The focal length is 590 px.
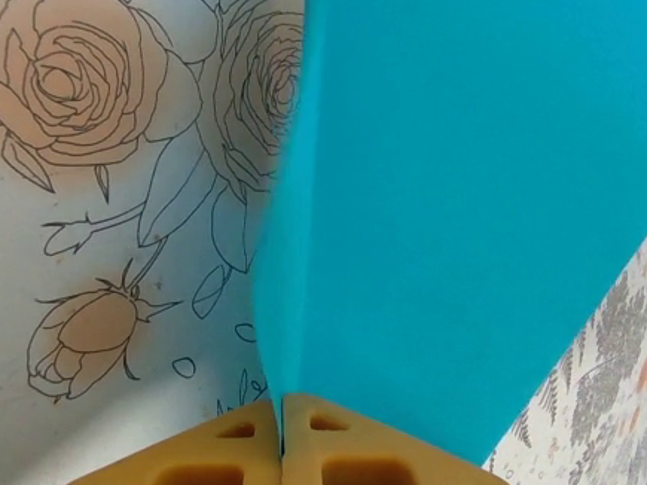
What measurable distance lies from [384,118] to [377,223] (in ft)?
0.055

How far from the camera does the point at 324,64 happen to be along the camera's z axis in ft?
0.281

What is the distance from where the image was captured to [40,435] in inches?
3.42

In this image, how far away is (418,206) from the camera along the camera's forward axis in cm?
9.3

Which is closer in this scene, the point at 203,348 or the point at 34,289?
the point at 34,289

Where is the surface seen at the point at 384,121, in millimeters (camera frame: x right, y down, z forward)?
(9, -18, 88)

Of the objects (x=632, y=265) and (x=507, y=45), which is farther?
(x=632, y=265)

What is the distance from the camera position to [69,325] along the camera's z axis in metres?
0.086

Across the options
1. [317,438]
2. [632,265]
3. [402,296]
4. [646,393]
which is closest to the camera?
[317,438]

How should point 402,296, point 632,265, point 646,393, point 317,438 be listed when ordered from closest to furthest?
point 317,438 < point 402,296 < point 632,265 < point 646,393

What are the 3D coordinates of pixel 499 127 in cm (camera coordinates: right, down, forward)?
(2.5, -1.7, 8.6)

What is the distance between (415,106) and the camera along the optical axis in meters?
0.087

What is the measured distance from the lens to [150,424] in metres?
0.104

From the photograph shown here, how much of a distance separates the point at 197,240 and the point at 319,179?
26 mm

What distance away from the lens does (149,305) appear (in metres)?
0.097

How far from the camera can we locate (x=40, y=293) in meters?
0.082

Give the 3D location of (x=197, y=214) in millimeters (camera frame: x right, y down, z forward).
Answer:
(-22, -5, 101)

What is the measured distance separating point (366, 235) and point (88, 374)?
49mm

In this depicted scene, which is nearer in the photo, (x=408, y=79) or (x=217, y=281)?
(x=408, y=79)

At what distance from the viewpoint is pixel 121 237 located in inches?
3.54

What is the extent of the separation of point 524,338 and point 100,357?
6.8 centimetres
